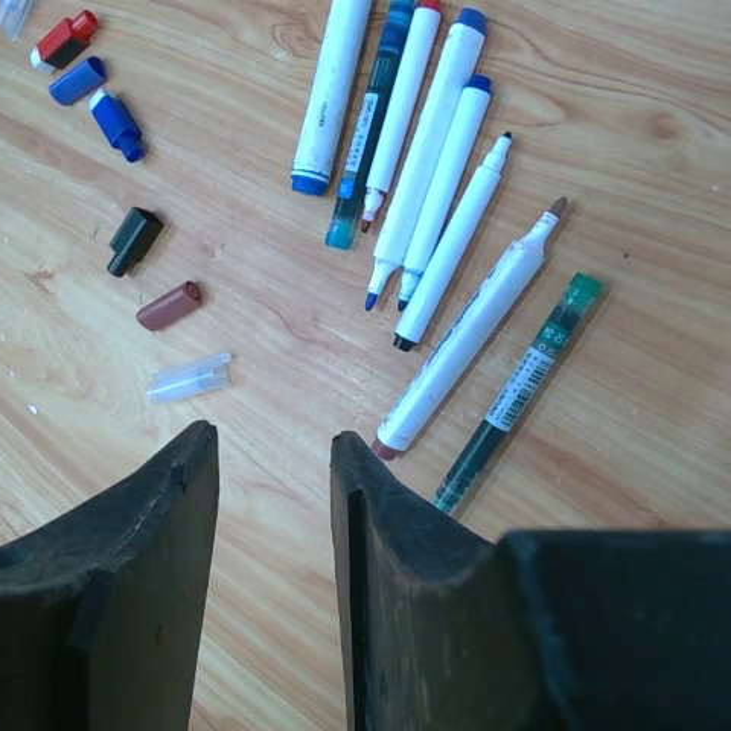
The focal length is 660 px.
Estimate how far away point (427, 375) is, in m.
0.238
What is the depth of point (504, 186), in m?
0.232
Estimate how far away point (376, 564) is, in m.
0.076
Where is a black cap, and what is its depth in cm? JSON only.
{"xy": [140, 227], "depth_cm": 29.8}
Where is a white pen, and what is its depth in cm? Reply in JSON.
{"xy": [472, 105], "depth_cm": 22.8}
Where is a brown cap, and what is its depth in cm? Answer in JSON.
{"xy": [177, 303], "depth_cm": 29.5}
